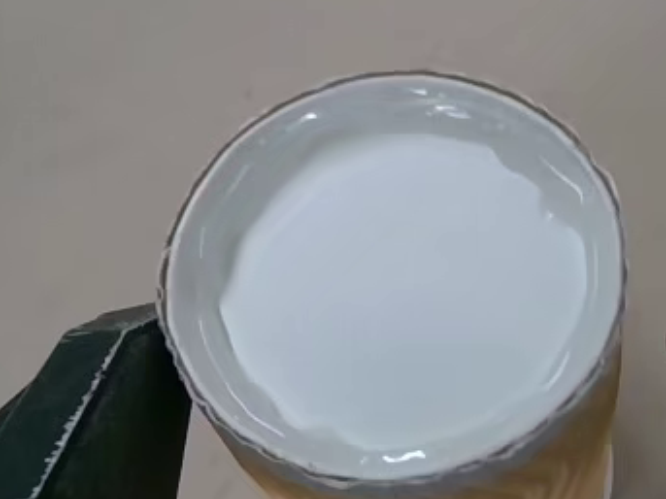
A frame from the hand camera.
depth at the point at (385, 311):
3.3 in
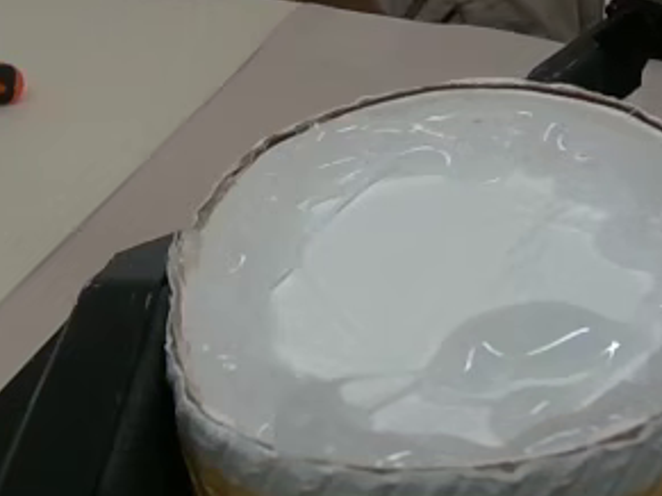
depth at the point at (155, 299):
3.1 in
